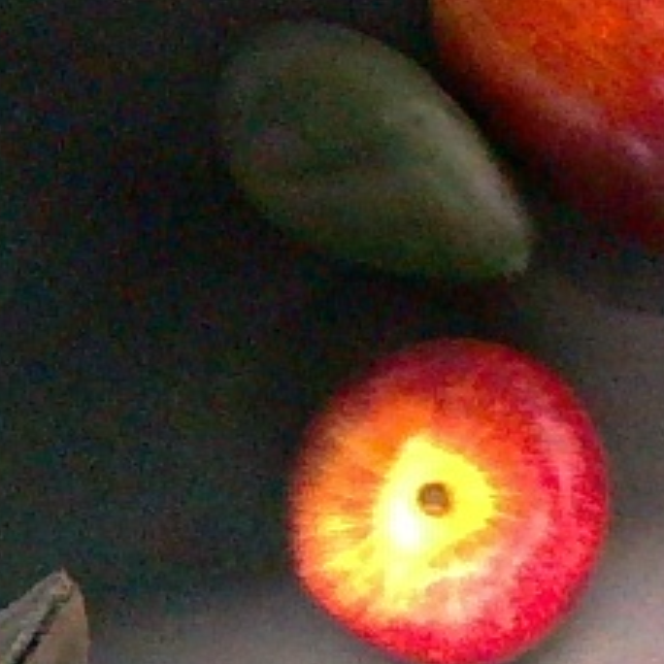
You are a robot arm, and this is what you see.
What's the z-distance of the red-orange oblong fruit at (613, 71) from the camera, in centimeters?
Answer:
Its depth is about 29.8 centimeters.
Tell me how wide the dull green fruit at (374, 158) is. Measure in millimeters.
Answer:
That'd be about 55 millimeters.
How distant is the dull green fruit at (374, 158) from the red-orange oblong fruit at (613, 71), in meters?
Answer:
~0.065 meters
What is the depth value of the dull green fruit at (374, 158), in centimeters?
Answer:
Maybe 30.1 centimeters.
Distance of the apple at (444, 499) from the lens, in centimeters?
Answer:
I'd say 25.4 centimeters.
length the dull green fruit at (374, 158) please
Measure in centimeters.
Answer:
It measures roughly 9.9 centimeters.
